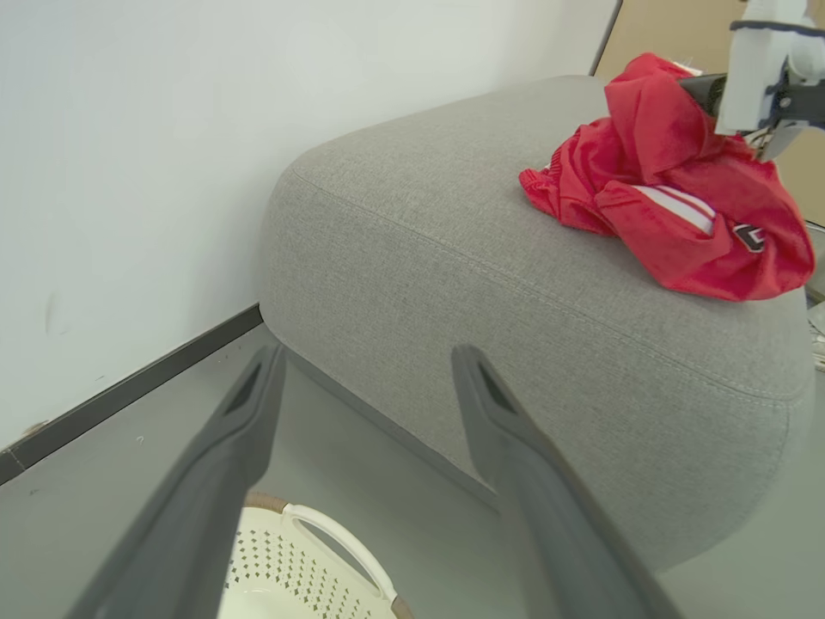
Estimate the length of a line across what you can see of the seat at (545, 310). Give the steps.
Physical size ≈ 50.8 cm
Edges: (355, 132), (755, 505)
Size in pixels = sqrt((755 - 355)^2 + (505 - 132)^2) = 547 px
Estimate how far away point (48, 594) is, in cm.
39.2
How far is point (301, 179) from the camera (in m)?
0.45
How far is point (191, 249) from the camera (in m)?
0.54
